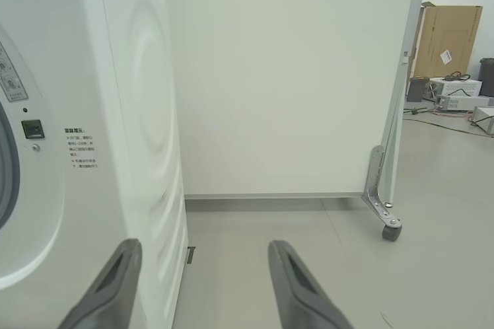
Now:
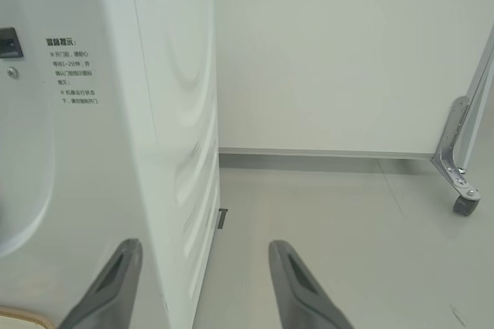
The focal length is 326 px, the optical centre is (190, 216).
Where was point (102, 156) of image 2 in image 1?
[98, 203]
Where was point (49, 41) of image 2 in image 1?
[66, 130]
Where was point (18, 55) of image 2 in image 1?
[41, 136]
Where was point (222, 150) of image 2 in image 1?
[188, 196]
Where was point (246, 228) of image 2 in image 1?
[211, 262]
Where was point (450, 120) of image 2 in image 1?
[372, 165]
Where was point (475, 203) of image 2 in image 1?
[398, 230]
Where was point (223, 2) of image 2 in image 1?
[183, 78]
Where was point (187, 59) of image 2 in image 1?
[155, 130]
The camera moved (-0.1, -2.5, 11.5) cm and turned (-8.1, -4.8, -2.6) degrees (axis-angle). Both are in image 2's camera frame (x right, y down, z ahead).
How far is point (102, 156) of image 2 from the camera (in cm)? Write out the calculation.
In image 1: (98, 203)
Lens distortion: small
Corrected for the turn = (98, 203) rotated by (8.1, 4.8, 2.6) degrees = (127, 153)
Parallax in x = 127 - 102 = 25 px
Pixels from centre = 127 - 190 = -63 px
Depth = (focal length * move right - pixels from centre * move ahead) / parallax = (326 * (-0.1) - (-63) * 11.5) / 25 = (-32.6 - (-724.5)) / 25 = 691.9 / 25 = 27.7 cm
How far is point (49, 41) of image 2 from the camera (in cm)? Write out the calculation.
In image 1: (66, 130)
Lens distortion: small
Corrected for the turn = (66, 130) rotated by (8.1, 4.8, 2.6) degrees = (96, 76)
Parallax in x = 96 - 49 = 47 px
Pixels from centre = 96 - 190 = -94 px
Depth = (focal length * move right - pixels from centre * move ahead) / parallax = (326 * (-0.1) - (-94) * 11.5) / 47 = (-32.6 - (-1081)) / 47 = 1048.4 / 47 = 22.3 cm
